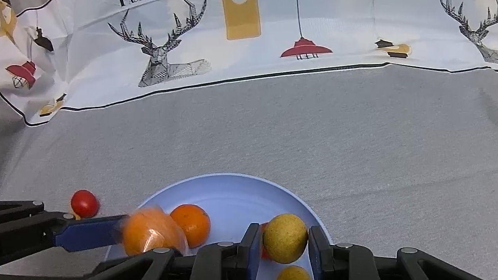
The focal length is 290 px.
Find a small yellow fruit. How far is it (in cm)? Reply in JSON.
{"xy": [285, 237], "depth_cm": 13.4}
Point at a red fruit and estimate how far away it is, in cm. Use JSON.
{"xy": [85, 204], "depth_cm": 26.6}
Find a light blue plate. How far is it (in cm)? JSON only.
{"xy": [235, 200], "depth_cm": 27.4}
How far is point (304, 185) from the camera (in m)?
0.29
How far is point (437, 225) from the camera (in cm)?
25.1
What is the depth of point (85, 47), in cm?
45.2
